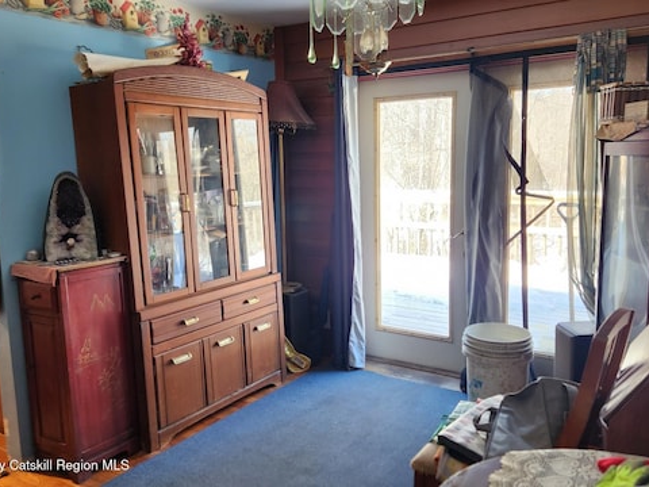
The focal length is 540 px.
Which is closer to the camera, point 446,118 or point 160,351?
point 160,351

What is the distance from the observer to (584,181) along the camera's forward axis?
276cm

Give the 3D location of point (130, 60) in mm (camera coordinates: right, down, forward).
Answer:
(-940, -890, 2691)

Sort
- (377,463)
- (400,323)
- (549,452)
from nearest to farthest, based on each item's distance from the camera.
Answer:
1. (549,452)
2. (377,463)
3. (400,323)

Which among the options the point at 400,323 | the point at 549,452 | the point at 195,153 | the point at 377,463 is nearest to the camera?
the point at 549,452

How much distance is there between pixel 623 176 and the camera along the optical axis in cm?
198

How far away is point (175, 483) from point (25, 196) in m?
1.49

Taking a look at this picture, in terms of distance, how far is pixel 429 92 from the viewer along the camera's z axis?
135 inches

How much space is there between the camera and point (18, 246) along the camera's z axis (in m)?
2.60

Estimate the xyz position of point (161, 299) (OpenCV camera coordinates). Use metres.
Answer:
(-0.83, 0.29, 2.83)

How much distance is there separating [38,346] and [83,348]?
0.22 m

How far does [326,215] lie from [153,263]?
4.74 ft

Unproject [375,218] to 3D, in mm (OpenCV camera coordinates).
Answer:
(355, -174, 3773)

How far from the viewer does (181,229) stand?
2940mm

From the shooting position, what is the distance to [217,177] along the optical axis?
10.3ft

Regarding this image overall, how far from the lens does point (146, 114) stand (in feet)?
8.84

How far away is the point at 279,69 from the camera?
3.96m

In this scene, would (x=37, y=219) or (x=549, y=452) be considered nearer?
(x=549, y=452)

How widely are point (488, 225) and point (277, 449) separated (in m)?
1.74

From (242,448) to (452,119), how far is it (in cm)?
226

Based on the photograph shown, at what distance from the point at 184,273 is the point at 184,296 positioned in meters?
0.12

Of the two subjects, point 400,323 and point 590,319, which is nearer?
point 590,319

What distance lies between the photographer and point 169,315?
2.85 metres
